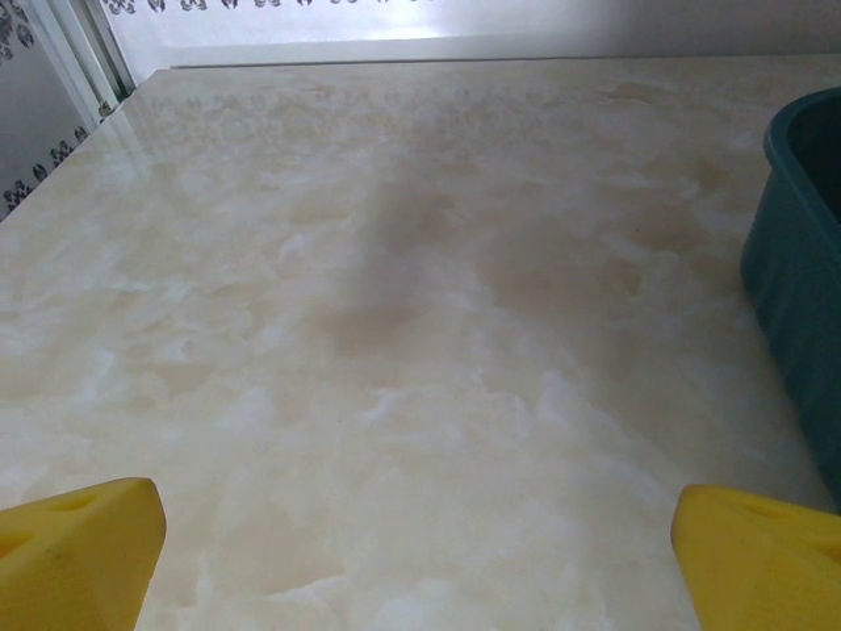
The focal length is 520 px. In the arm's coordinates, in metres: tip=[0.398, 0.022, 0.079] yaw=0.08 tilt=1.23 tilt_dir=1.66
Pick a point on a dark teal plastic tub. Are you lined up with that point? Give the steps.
Dark teal plastic tub: at (802, 263)
Where the gripper would land if it went straight down: (422, 614)
Gap right in the image ≈ 0.117 m
Gap up in the image ≈ 0.081 m
Image right, in the arm's axes = (cos(yaw), sin(yaw)) = (cos(0.08), sin(0.08)) = (0.997, 0.080)
Image up, in the arm's axes = (-sin(yaw), cos(yaw)) = (-0.080, 0.997)
Move = gap right * image right + gap up * image up = 0.117 * (0.997, 0.080) + 0.081 * (-0.080, 0.997) = (0.110, 0.090) m
Target = tip + move = (0.398, 0.022) + (0.110, 0.090) = (0.508, 0.112) m
Length of the move = sqrt(0.110^2 + 0.090^2) = 0.142 m
Lined up (within 0.02 m)? 0.142 >= 0.02, so no
